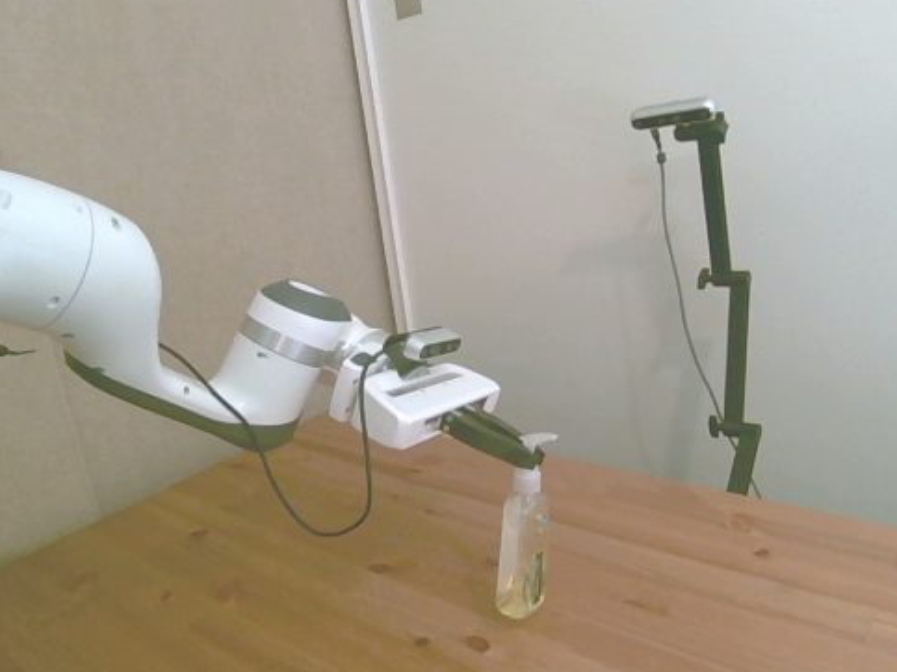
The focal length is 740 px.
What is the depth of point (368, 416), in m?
0.711
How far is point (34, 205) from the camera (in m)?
0.519
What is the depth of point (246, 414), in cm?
72.9
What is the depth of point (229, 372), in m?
0.744
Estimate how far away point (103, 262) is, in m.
0.550
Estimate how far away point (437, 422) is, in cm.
75.8
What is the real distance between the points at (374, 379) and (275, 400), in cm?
10.0
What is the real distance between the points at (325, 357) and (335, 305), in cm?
5.5
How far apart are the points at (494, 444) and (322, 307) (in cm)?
22.2
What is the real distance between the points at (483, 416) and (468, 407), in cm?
2.1
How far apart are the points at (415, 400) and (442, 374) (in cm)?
10.5
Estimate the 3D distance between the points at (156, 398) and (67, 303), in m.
0.139
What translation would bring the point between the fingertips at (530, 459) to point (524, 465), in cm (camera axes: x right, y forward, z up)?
-0.6, -0.5, -0.5
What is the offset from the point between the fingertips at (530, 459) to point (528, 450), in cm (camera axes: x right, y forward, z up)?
-0.3, -0.7, 1.0
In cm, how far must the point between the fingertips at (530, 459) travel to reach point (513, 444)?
2.3
